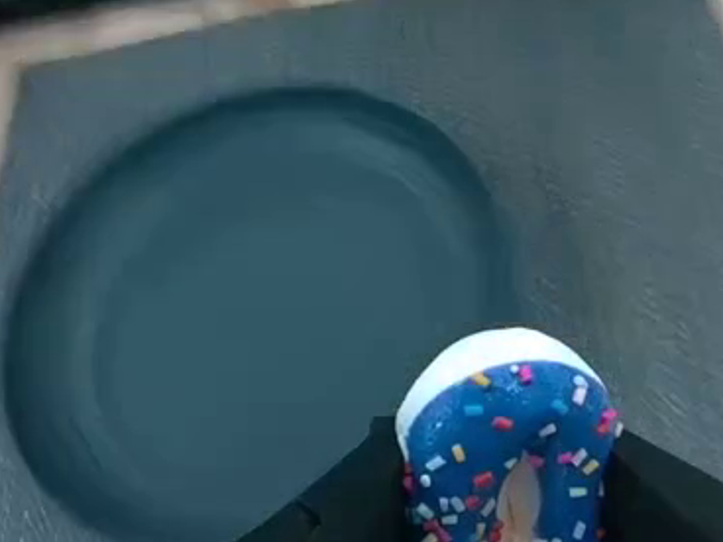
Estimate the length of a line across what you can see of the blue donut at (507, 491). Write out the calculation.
True size: about 2.7 cm
Edge pixels: (409, 503), (598, 503)
Apparent size = 598 - 409 = 189 px
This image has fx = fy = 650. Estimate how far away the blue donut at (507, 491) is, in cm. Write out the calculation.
Depth = focal length * true size / apparent size = 650 * 2.7 / 189 = 9.3 cm
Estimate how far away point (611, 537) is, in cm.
9.3
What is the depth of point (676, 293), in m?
0.23
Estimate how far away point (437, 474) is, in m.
0.09
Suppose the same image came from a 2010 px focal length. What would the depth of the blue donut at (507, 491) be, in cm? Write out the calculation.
Depth = focal length * true size / apparent size = 2010 * 2.7 / 189 = 28.7 cm
